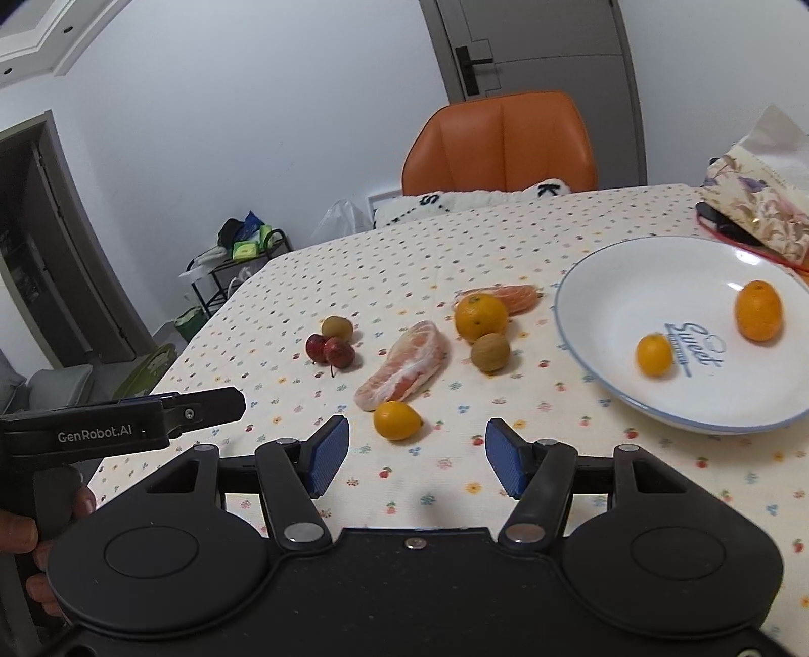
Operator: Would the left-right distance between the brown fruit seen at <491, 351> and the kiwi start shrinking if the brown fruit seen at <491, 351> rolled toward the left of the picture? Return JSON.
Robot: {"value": "yes"}
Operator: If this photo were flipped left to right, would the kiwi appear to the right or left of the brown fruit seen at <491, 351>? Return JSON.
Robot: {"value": "right"}
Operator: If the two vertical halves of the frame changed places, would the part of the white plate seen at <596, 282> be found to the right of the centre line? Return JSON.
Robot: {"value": "no"}
